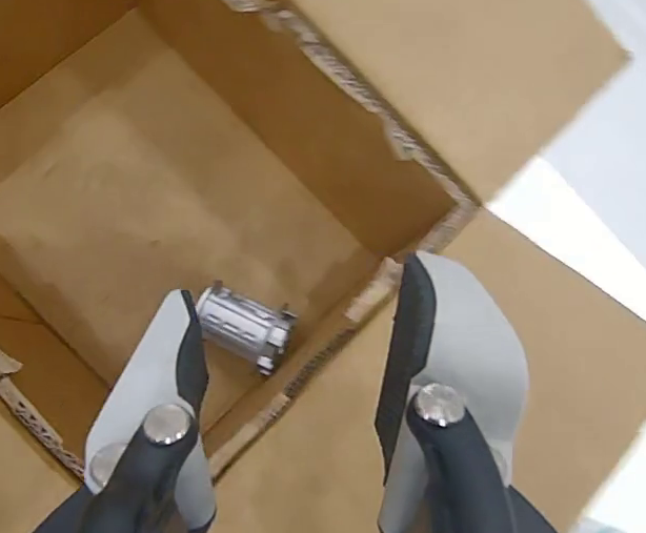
further back: the surface at (571, 332) or the small silver metal cylinder @ (242, 325):
the small silver metal cylinder @ (242, 325)
camera-to-surface at (57, 134) distance:
0.390 metres
deeper object, the surface at (471, 151) vs the surface at (561, 384):
the surface at (471, 151)
